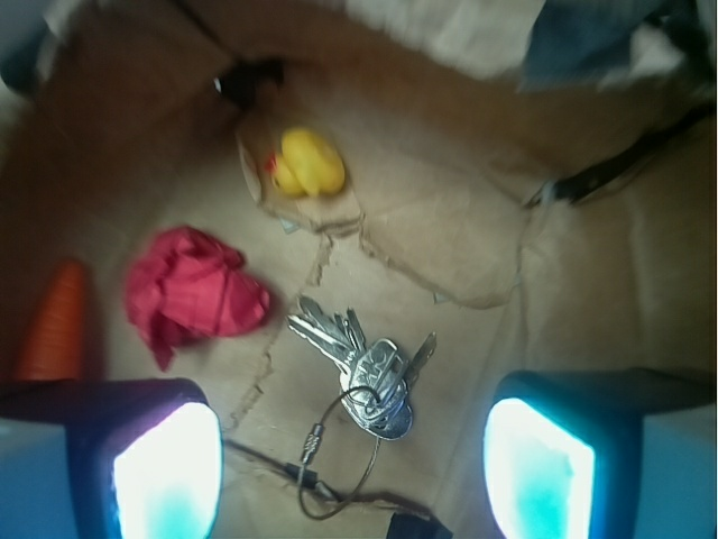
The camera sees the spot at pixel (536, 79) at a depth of 77 mm.
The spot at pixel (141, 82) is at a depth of 115 mm.
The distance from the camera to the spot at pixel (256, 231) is 180 mm.
